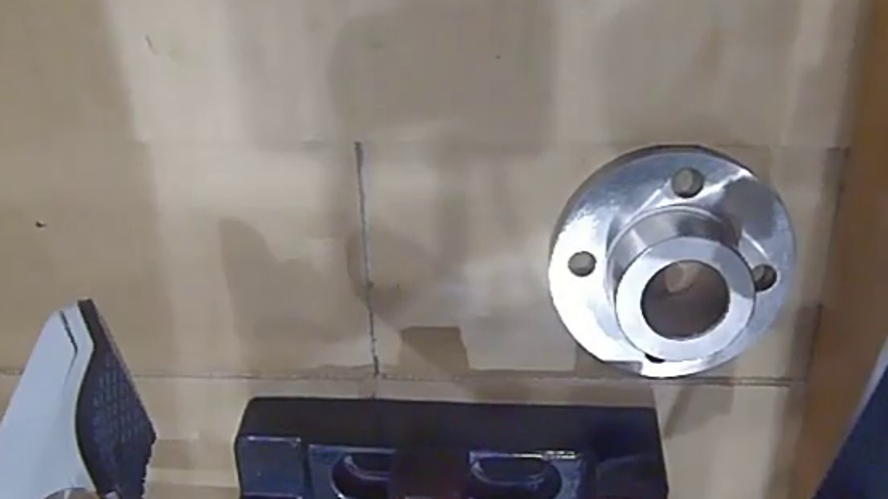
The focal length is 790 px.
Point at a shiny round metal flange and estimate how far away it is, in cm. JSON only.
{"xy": [671, 279], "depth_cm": 17.7}
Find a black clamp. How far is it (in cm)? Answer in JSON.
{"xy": [451, 483], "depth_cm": 18.2}
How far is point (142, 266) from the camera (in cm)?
19.0
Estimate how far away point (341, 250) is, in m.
0.188
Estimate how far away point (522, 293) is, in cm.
19.2
